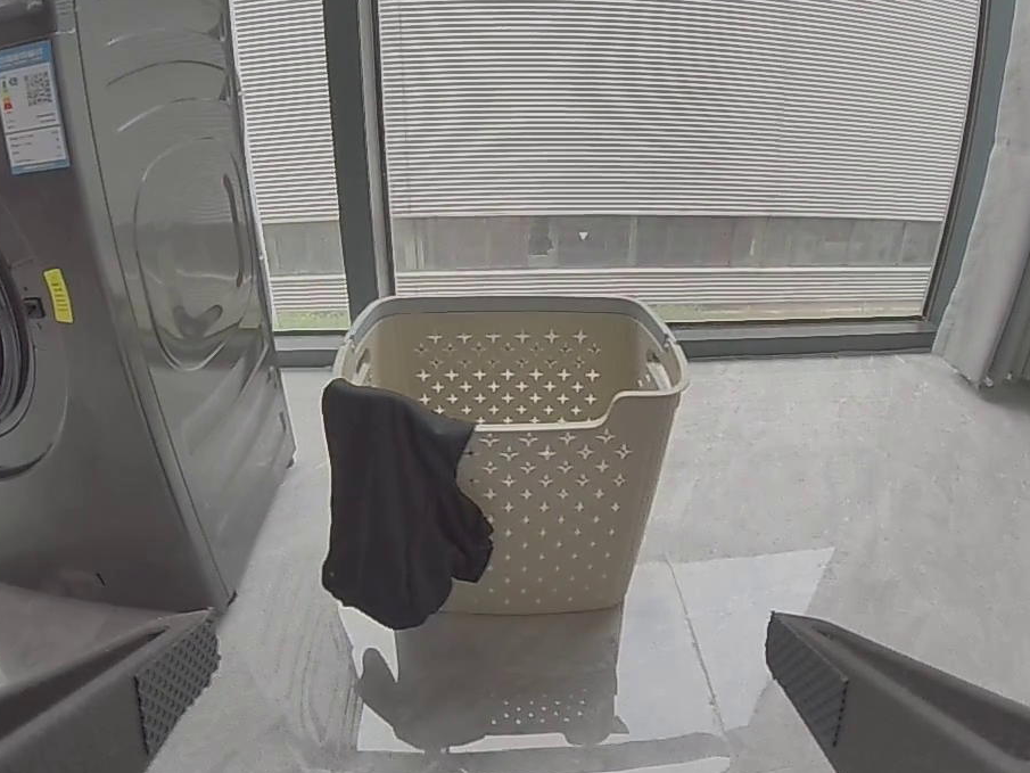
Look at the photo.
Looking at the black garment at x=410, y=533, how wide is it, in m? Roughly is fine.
approx. 0.16 m
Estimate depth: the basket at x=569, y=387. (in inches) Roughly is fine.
approx. 33 in
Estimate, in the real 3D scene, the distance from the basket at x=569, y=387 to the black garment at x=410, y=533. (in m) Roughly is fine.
approx. 0.35 m
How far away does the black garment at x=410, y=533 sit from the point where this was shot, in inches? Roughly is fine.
approx. 23 in
